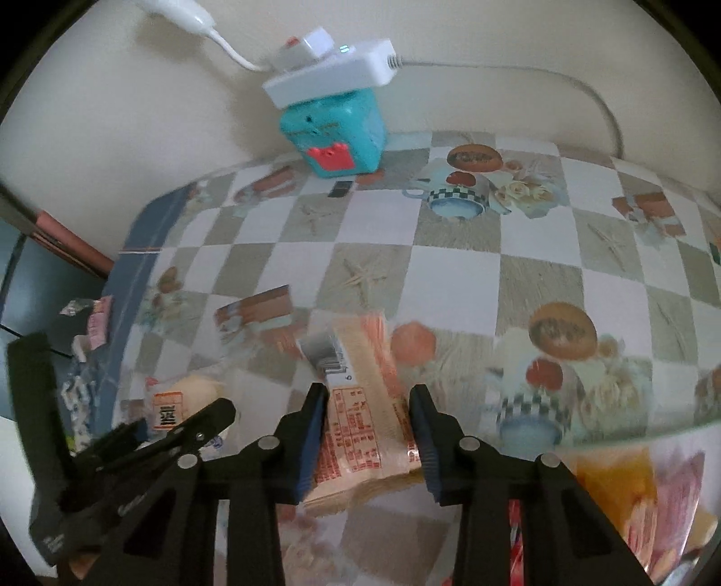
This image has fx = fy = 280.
In the real scene, the orange pack near [365, 397] and the teal box near [336, 140] are separated by 0.21 m, point to point.
The camera sees the teal box near [336, 140] at a depth of 0.20 m.
Seen from the camera, pixel [287, 293] lies at a depth of 0.23 m.
The estimated depth of the orange pack near [365, 397] from the camera is 0.12 m.
Of the two, pixel [541, 204] and pixel [260, 101], the one nearest the camera is pixel [541, 204].
The straight-line distance between pixel [459, 242] and pixel [541, 204] is 0.08 m.
The range from the camera to pixel [364, 505] is 0.15 m.
The camera is separated from pixel [578, 189] by 0.17 m.
